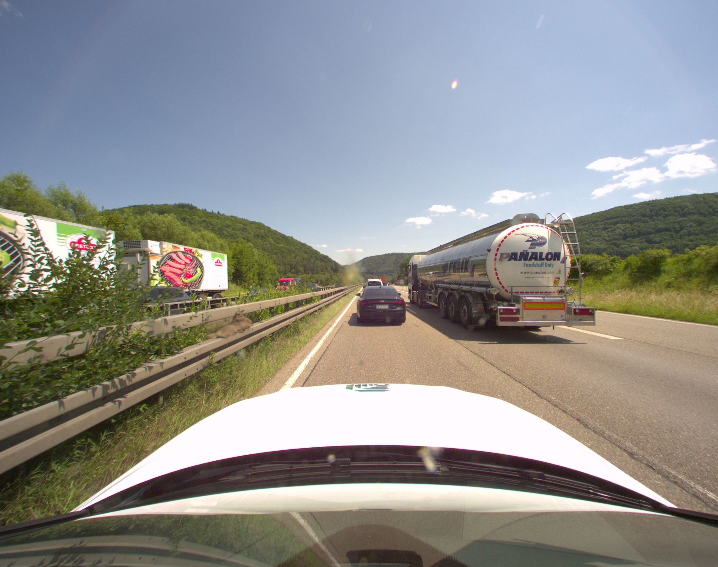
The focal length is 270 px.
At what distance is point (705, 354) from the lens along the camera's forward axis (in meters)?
5.41

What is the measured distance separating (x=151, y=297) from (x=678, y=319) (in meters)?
17.0

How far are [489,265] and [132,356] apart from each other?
292 inches

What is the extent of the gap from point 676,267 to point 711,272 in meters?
3.44

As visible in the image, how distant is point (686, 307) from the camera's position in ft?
34.6

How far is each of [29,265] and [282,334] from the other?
8843mm

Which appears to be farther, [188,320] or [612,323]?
[612,323]

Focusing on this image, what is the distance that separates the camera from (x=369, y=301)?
370 inches

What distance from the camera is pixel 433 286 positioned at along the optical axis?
642 inches

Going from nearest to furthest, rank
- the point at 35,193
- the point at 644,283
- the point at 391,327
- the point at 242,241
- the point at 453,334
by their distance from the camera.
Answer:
the point at 35,193 < the point at 453,334 < the point at 391,327 < the point at 644,283 < the point at 242,241

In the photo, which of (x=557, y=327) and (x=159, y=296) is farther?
(x=557, y=327)

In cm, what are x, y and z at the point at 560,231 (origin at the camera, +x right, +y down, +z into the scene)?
(504, -128, 688)

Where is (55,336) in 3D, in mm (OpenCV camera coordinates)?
(-2386, 414, 2080)

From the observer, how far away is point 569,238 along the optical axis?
23.2 feet

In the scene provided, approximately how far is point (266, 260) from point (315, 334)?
60.6 metres

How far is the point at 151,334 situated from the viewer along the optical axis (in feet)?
8.64

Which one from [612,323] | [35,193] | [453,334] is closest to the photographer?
[35,193]

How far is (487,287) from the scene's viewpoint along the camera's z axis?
27.6ft

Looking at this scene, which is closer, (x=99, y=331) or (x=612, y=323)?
(x=99, y=331)

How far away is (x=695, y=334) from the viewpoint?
24.8 ft

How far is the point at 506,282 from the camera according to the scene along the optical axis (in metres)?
6.94

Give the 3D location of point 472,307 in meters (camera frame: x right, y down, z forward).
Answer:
(3.39, 0.79, 8.36)

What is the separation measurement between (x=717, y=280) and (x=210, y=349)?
1382 inches
